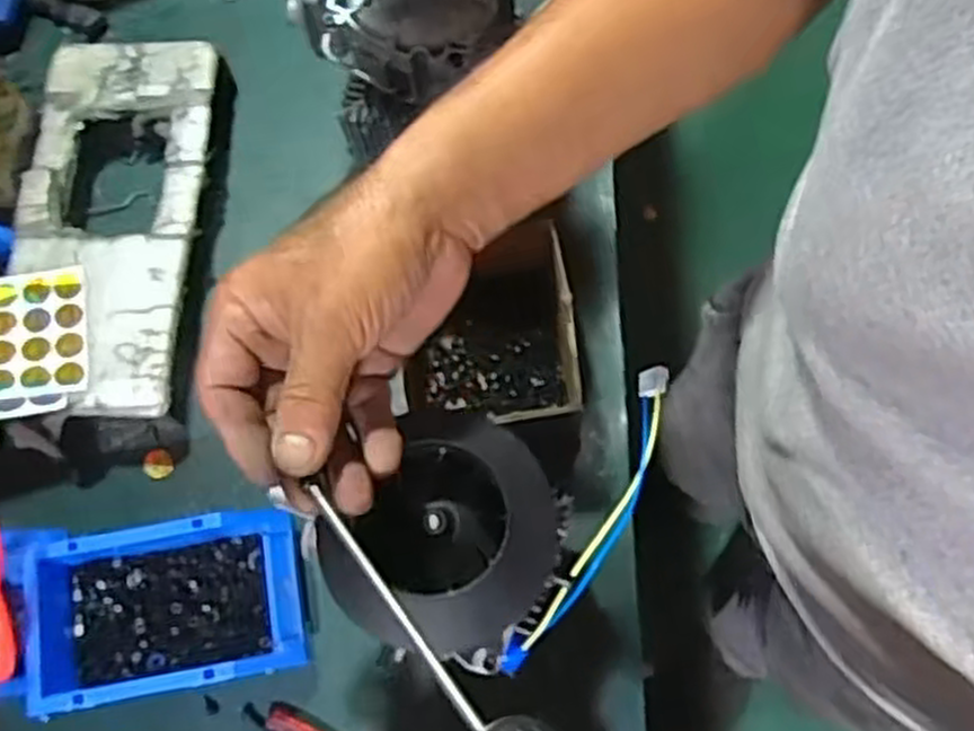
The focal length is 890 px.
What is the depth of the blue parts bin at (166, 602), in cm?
65.5
